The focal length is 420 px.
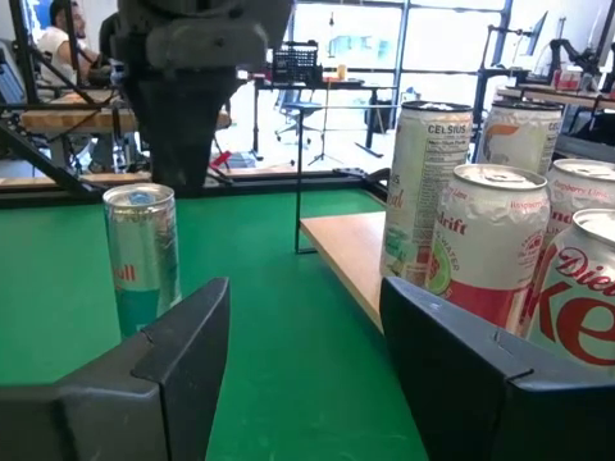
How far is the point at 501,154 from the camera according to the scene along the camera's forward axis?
348 millimetres

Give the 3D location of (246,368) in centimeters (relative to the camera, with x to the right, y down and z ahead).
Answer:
(-5.0, 11.3, 34.2)

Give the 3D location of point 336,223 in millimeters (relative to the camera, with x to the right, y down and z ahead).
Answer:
(34, -9, 520)

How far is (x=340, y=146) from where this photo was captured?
3.433 m

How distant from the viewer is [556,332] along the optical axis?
0.655 feet

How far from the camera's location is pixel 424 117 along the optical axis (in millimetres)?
304

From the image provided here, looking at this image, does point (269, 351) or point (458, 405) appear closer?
point (458, 405)

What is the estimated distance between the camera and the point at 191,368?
70 millimetres

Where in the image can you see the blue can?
[141,256]

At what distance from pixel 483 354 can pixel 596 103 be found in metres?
2.660

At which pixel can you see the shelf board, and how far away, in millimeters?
(349, 263), 425 millimeters

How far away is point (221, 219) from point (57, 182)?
0.901ft

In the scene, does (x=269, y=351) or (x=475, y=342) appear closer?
(x=475, y=342)

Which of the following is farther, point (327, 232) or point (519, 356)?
point (327, 232)

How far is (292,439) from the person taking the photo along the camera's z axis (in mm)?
281

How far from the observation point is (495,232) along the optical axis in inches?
9.99

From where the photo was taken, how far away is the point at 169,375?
6.0 centimetres

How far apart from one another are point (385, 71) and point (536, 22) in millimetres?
1103

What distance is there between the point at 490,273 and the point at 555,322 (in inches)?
2.62
